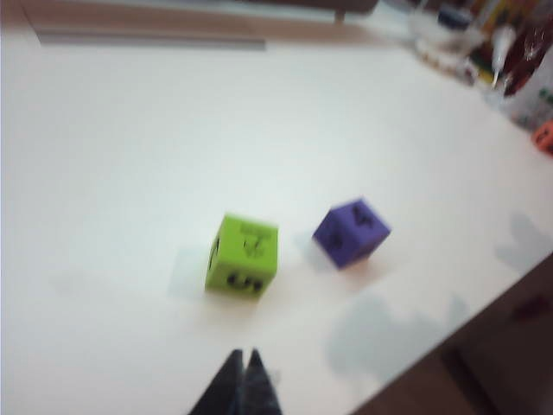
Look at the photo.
I need the width of the purple block at pixel <350, 233>. [mm] Just the number.

65

I want to know how far the green block at pixel <244, 248> is from the purple block at pixel <350, 233>. [mm] Just the number.

118

Tell me the distance between the camera and the green block at pixel <244, 248>. [mm] Just the number.

323

